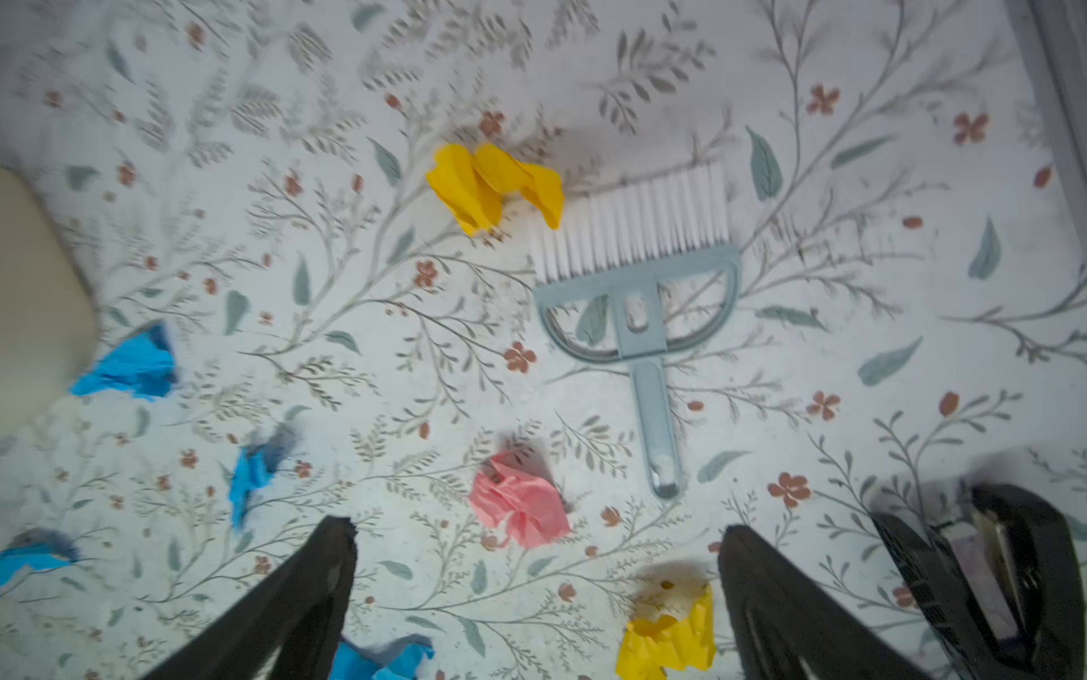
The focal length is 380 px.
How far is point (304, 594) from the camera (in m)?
0.08
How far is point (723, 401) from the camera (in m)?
0.21
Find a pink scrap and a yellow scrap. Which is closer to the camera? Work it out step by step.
Pink scrap: pixel (517, 500), depth ≈ 22.6 cm
Yellow scrap: pixel (670, 636), depth ≈ 19.9 cm
Depths: 19.9 < 22.6
Answer: yellow scrap
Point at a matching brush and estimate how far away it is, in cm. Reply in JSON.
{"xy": [641, 276], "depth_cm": 20.4}
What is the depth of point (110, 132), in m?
0.27
